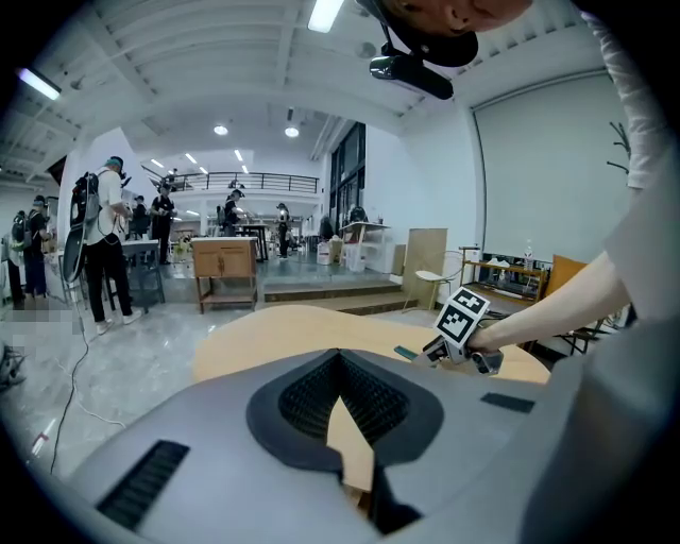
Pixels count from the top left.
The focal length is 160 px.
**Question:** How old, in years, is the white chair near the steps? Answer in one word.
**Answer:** Unknown

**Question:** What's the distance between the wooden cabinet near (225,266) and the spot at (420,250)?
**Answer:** About 2.28 m

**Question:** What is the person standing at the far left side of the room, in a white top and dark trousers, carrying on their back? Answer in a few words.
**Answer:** a dark backpack

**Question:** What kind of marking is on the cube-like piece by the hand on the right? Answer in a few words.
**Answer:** black and white square marker patterns

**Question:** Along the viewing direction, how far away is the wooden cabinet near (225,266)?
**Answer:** About 1.34 m

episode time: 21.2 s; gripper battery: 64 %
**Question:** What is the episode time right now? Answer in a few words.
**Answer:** 21.2 s

